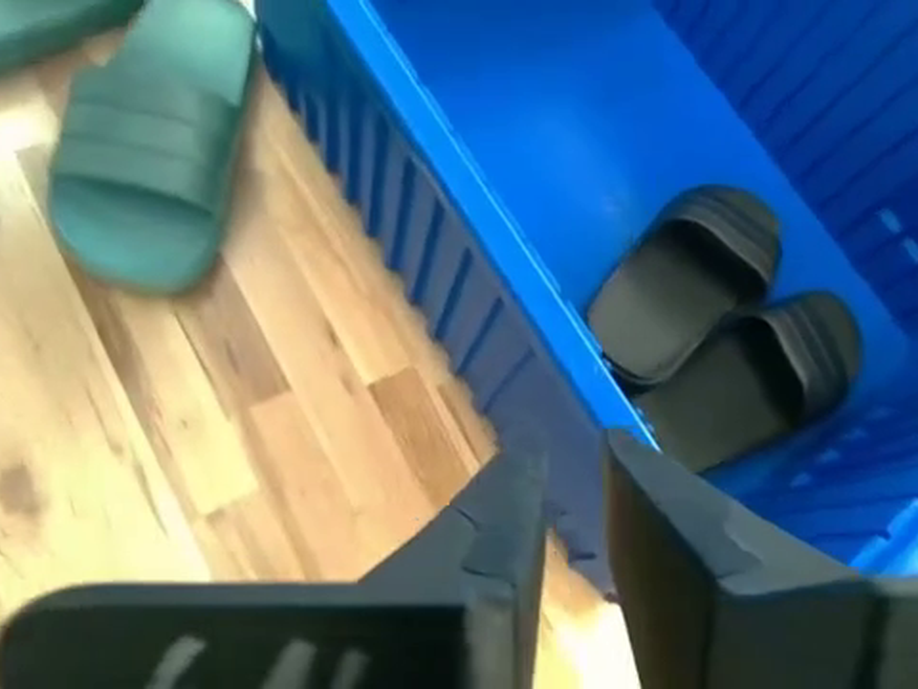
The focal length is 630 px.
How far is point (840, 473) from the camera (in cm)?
39.1
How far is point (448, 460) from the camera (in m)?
0.429
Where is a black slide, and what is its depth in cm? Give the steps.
Location: (695, 274)
Endpoints: (644, 234), (717, 322)
Size in the image = √((717 - 644)² + (322 - 234)²) = 114 px
True size ≈ 9.2 cm
Distance from the camera = focal length × true size / size in the image = 630 × 9.2 / 114 = 50.8 cm
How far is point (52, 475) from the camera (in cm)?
34.7
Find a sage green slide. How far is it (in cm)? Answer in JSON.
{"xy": [142, 161], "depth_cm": 38.3}
